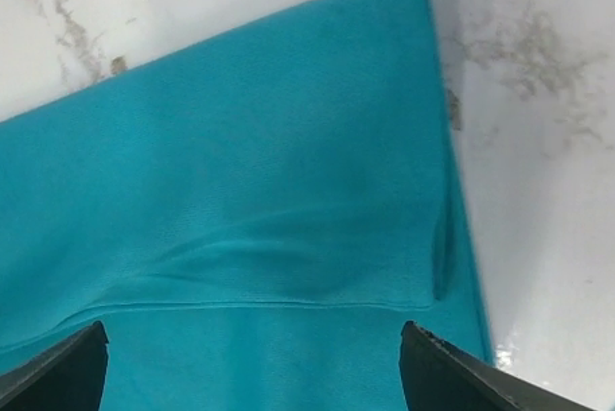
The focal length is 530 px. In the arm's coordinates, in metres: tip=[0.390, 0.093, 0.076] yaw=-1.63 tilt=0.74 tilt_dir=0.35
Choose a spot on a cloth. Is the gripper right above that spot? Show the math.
Cloth: pixel (244, 201)
Going straight down, the gripper lands at: (304, 293)
Gap right in the picture ≈ -0.022 m
Gap up in the picture ≈ 0.035 m
Picture right, in the arm's axes = (cos(yaw), sin(yaw)) = (cos(-1.63), sin(-1.63)) = (-0.059, -0.998)
Picture up, in the arm's axes = (-sin(yaw), cos(yaw)) = (0.998, -0.059)
Move = gap right × picture right + gap up × picture up = -0.022 × (-0.059, -0.998) + 0.035 × (0.998, -0.059) = (0.036, 0.020) m
Goal = tip + move = (0.390, 0.093) + (0.036, 0.020) = (0.426, 0.113) m
Distance to move = √(0.036² + 0.020²) = 0.041 m
Lined up (within 0.02 m)? 0.041 ≥ 0.02, so no
